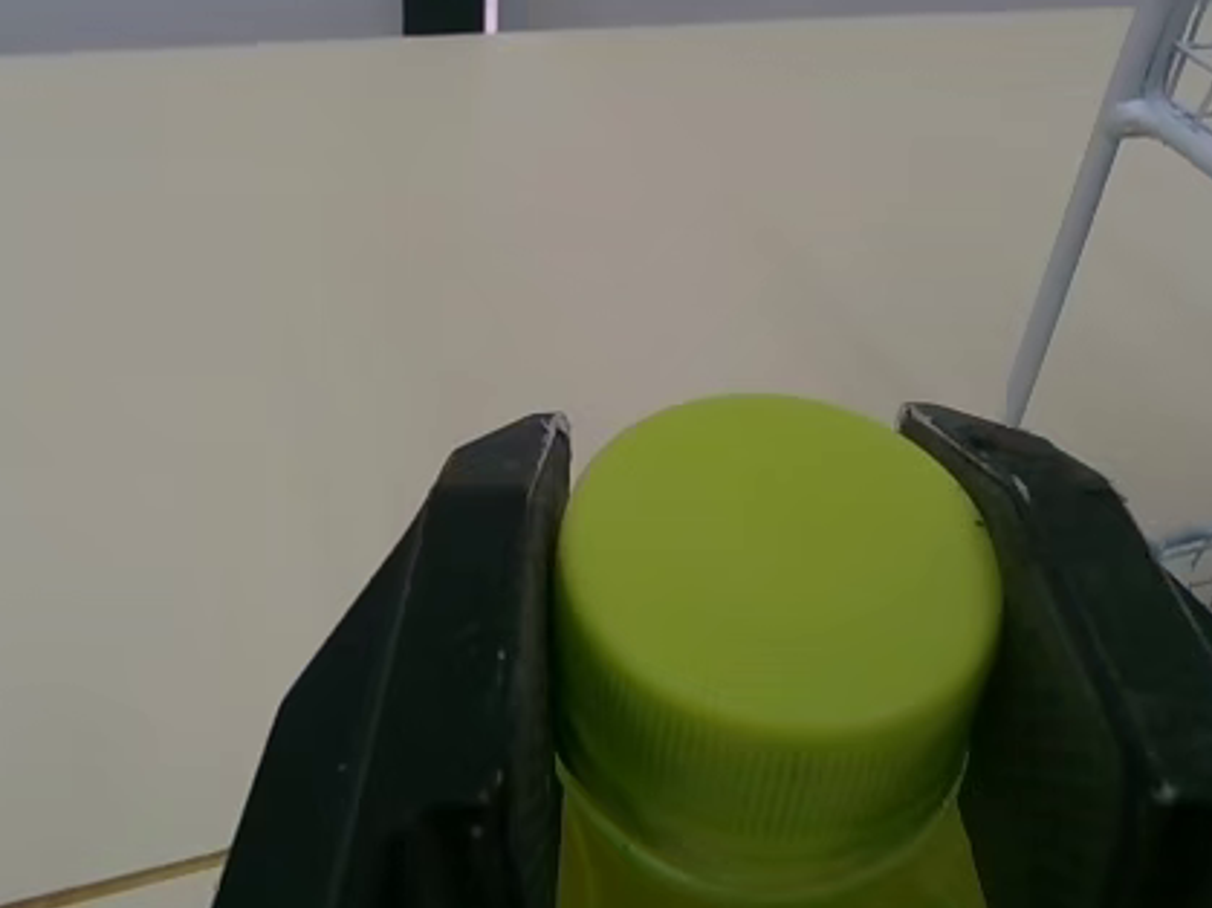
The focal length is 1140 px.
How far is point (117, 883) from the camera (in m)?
0.211
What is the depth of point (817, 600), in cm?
7.3
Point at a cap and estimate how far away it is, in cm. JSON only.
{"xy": [782, 588], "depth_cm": 7.4}
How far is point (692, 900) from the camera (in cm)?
7.6
